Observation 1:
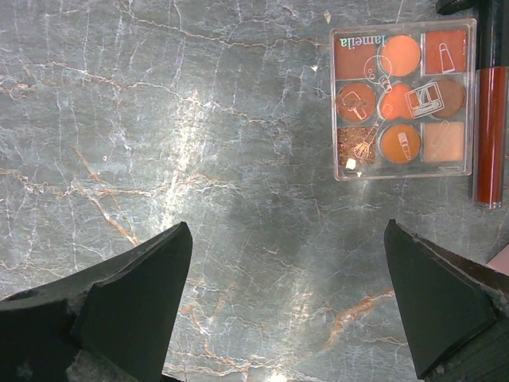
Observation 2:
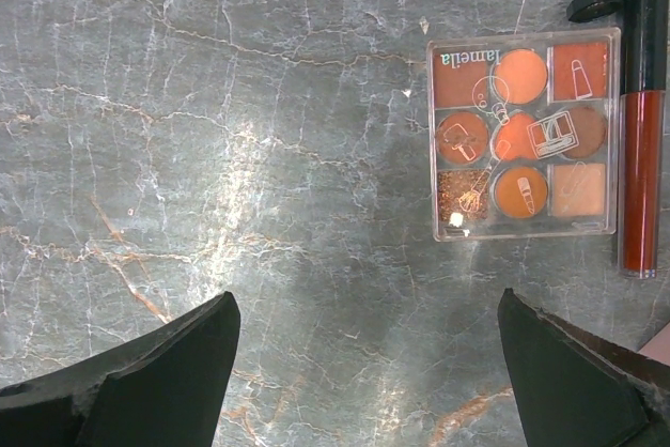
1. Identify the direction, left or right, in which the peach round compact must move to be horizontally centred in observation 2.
left
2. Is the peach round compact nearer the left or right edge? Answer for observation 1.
right
